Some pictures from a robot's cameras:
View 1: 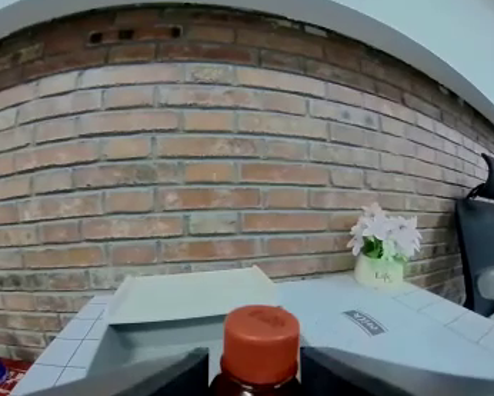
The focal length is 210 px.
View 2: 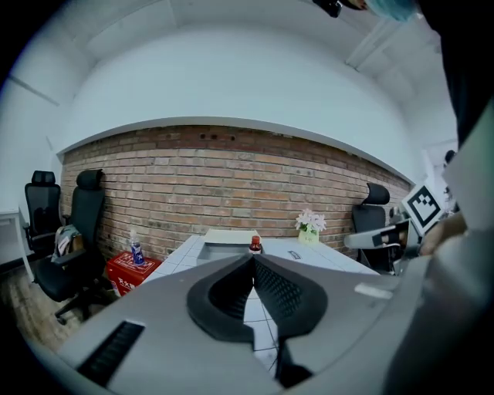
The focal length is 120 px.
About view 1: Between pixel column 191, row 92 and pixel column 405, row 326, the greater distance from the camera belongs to pixel column 191, row 92.
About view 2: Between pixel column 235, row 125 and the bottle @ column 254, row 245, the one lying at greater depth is pixel column 235, row 125.
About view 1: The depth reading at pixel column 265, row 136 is 51.8cm.
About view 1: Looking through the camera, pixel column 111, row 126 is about 44.0cm away.
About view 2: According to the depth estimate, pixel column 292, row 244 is 63.0cm from the camera.
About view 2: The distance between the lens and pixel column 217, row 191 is 68.5cm.
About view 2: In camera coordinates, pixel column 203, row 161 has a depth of 67.5cm.
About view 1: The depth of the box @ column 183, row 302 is 26.9cm.
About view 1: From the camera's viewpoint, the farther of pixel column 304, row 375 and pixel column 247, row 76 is pixel column 247, row 76.
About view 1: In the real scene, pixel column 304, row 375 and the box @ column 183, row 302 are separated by 23.7cm, point to point.
